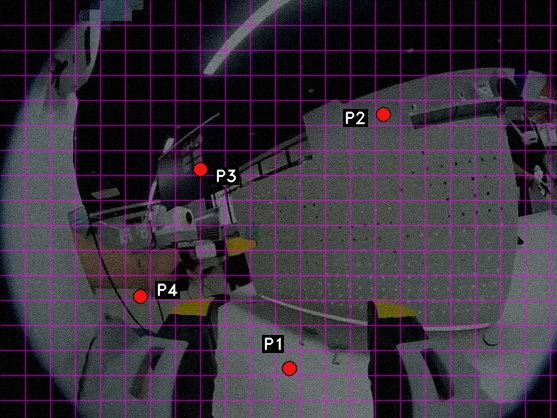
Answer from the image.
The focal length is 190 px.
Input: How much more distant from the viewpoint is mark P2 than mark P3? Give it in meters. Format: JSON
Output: {"value_m": 1.38}
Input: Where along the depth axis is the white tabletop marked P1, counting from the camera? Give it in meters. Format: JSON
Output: {"value_m": 0.25}
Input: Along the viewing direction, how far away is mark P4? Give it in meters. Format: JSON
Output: {"value_m": 2.27}
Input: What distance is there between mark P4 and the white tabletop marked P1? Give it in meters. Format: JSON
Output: {"value_m": 3.34}
